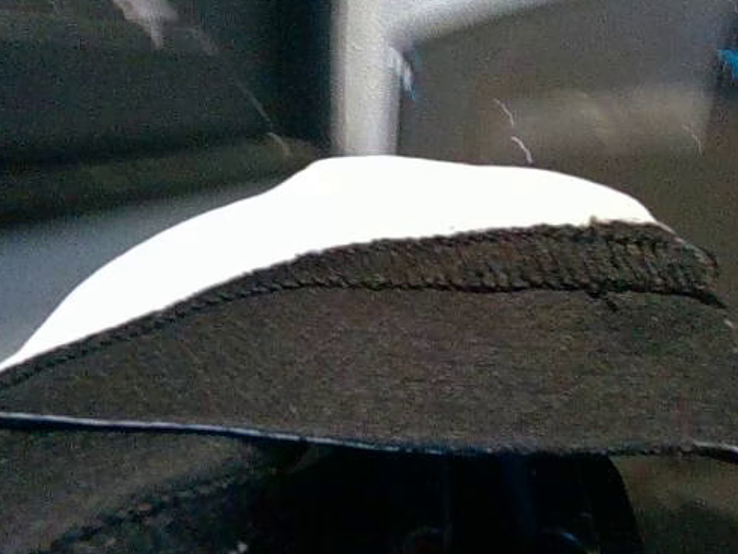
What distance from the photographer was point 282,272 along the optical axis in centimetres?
7.7

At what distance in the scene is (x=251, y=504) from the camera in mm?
65

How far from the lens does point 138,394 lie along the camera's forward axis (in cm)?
6.8

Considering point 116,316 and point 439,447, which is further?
point 116,316

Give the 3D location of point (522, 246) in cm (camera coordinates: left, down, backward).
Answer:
(-1.8, -0.4, -7.2)

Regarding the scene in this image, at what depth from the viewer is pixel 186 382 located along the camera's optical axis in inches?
2.66

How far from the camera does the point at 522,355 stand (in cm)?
6.2

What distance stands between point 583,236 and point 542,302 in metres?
0.011

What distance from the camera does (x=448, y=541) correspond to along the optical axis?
0.066 metres

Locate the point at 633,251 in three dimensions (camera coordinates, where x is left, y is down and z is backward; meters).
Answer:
(-0.031, -0.003, -0.071)

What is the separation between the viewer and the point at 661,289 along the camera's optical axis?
68 millimetres

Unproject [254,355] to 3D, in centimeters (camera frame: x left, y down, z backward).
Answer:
(1.2, 0.9, -6.8)

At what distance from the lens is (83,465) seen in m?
0.063

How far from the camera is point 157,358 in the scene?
0.232ft

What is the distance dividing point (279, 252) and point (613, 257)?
4.1 centimetres

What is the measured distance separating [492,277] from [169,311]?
0.128ft

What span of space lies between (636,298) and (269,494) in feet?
0.150

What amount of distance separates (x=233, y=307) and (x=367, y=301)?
16mm
